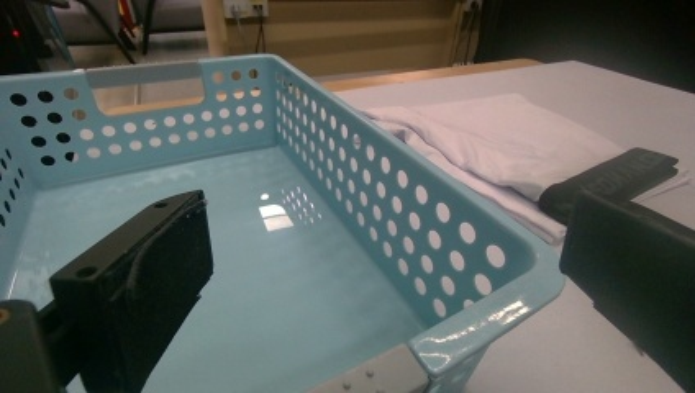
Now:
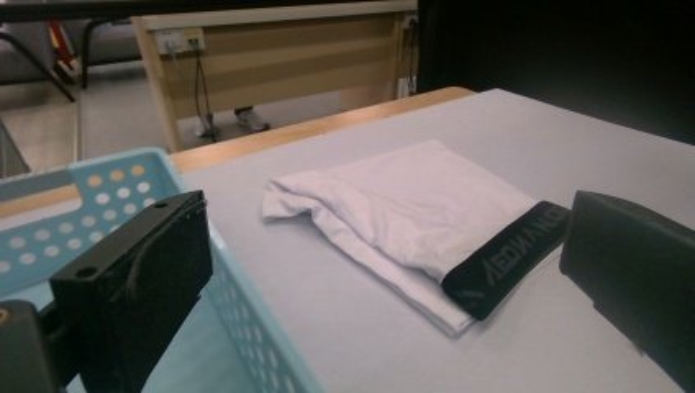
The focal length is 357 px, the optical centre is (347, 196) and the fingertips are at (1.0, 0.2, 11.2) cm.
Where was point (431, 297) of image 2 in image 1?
[528, 209]
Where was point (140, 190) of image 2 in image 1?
[252, 94]
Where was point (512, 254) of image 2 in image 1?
[608, 185]
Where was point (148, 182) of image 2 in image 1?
[260, 87]
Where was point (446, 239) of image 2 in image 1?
[538, 168]
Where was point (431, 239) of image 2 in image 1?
[523, 167]
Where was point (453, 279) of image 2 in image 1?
[552, 193]
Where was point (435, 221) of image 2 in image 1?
[525, 154]
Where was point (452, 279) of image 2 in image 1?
[551, 193]
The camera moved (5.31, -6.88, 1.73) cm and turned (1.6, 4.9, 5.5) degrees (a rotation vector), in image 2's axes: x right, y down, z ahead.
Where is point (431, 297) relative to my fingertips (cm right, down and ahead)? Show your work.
Same point in image 1: (528, 209)
Lens distortion: small
With the camera's turn undone = (528, 209) rotated by (-1.6, -4.9, -5.5) degrees = (492, 203)
Disparity in y = 203 - 297 = -94 px
Pixels from centre = 203 - 196 = 7 px
Depth = (focal length * move down - pixels from centre * move ahead) / disparity = (357 * (-6.88) - 7 * 1.73) / (-94) = (-2456.16 - 12.11) / (-94) = -2468.27 / (-94) = 26.3 cm
Right of the camera = (x - centre x) * depth / focal length = (431 - 347) * 26.3 / 357 = 6.2 cm
Down from the camera = (y - centre y) * depth / focal length = (297 - 196) * 26.3 / 357 = 7.4 cm
From the fingertips = (right, down, depth) - fingertips = (6.2, 7.4, 26.3) - (1.0, 0.2, 11.2) = (5.2, 7.2, 15.1) cm
Would closing now pinch that exact spot? no
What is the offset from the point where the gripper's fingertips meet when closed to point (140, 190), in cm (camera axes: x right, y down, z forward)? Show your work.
Same point in image 1: (252, 94)
Lens distortion: small
With the camera's turn undone = (252, 94) rotated by (-1.6, -4.9, -5.5) degrees = (210, 113)
Disparity in y = 113 - 190 = -77 px
Pixels from centre = 113 - 196 = -83 px
Depth = (focal length * move down - pixels from centre * move ahead) / disparity = (357 * (-6.88) - (-83) * 1.73) / (-77) = (-2456.16 - (-143.59)) / (-77) = -2312.57 / (-77) = 30.0 cm
Right of the camera: about -17.6 cm
Down from the camera: about -0.5 cm
From the fingertips = (right, down, depth) - fingertips = (-17.6, -0.5, 30.0) - (1.0, 0.2, 11.2) = (-18.6, -0.7, 18.8) cm
Would closing now pinch that exact spot? no
